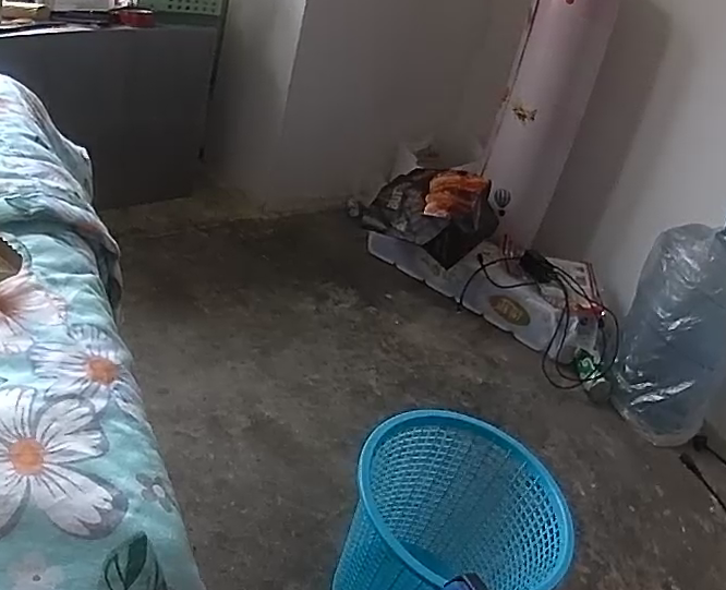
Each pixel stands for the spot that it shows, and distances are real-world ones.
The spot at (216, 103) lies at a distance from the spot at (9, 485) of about 146 centimeters.
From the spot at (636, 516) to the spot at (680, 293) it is 42 centimeters.
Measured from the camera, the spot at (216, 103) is 155 centimeters away.
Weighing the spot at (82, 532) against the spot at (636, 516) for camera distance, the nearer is the spot at (82, 532).
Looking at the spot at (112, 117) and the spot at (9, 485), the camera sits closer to the spot at (9, 485).
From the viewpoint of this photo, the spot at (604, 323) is 140 centimeters away.
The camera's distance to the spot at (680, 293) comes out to 121 centimeters.
